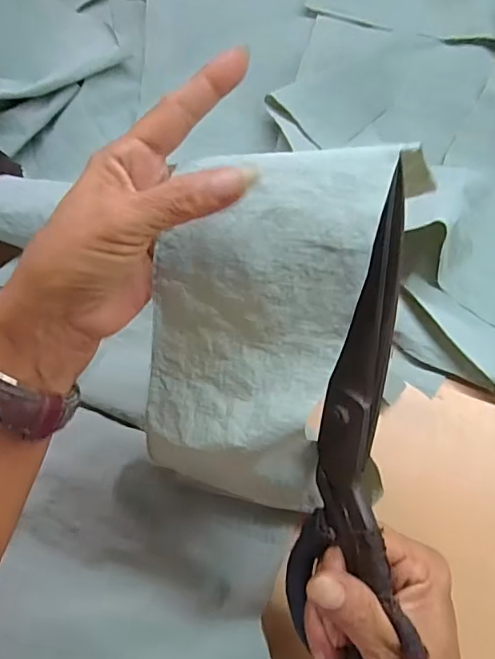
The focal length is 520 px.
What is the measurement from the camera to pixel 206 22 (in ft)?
1.557

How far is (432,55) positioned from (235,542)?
0.435 meters

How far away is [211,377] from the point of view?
248 mm

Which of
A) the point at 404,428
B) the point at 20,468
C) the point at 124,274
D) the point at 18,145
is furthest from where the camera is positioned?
the point at 18,145

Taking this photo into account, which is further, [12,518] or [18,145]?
[18,145]

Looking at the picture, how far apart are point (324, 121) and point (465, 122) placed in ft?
0.408

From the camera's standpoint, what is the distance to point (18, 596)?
0.312 m

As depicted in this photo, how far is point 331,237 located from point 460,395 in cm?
22.1

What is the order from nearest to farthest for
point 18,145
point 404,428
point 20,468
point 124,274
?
point 124,274
point 20,468
point 404,428
point 18,145

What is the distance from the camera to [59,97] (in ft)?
1.424

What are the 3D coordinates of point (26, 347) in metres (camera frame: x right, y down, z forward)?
(-0.093, 0.008, 0.218)

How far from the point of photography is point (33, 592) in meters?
0.315

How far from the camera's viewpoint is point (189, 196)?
19.7 cm

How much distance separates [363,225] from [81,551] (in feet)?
0.870

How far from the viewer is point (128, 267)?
207 mm

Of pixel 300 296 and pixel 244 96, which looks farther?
pixel 244 96

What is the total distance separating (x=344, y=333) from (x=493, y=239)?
10.07 inches

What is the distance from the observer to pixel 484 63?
45.2cm

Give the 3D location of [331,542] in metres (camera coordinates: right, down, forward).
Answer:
(0.039, 0.099, 0.238)

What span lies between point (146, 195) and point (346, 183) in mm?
80

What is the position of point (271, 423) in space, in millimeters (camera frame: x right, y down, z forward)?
(11, 41, 223)

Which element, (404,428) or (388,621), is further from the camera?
(404,428)

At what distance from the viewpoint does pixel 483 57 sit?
0.452 metres
